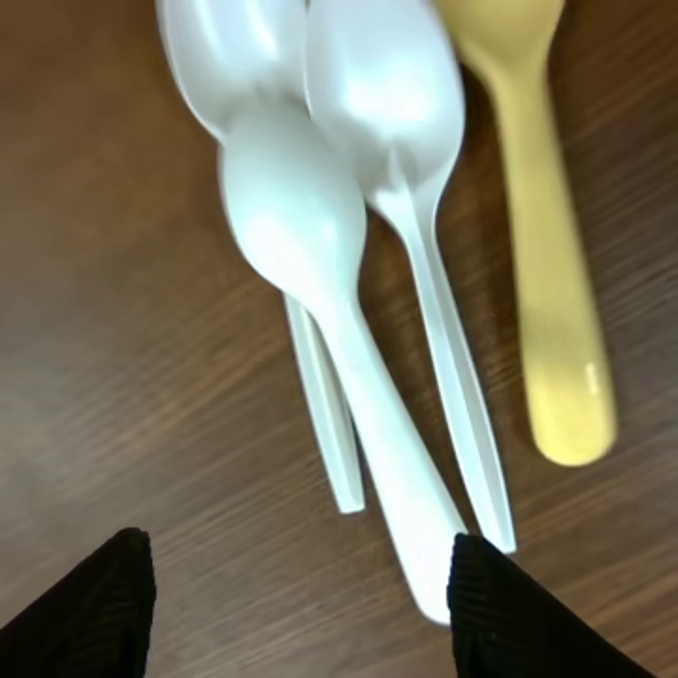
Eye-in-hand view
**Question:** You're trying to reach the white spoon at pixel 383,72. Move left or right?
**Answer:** From what I can see, right.

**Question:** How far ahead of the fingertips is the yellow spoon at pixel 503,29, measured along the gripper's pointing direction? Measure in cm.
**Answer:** Still 9.9 cm.

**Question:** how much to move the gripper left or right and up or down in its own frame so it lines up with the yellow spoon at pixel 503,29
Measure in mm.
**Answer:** Move 51 mm to the right and 78 mm up.

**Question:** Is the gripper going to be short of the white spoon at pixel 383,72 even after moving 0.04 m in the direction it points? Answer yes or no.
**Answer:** Yes

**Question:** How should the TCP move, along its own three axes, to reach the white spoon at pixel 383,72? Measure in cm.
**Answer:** The fingertips will meet the white spoon at pixel 383,72 after a gripper-frame move of 2.0 cm to the right, 6.8 cm up and 9.4 cm forward.

